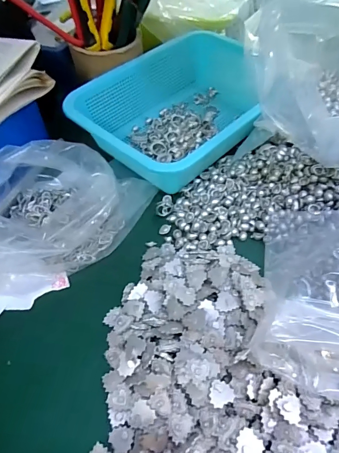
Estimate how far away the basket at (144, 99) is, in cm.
46.4
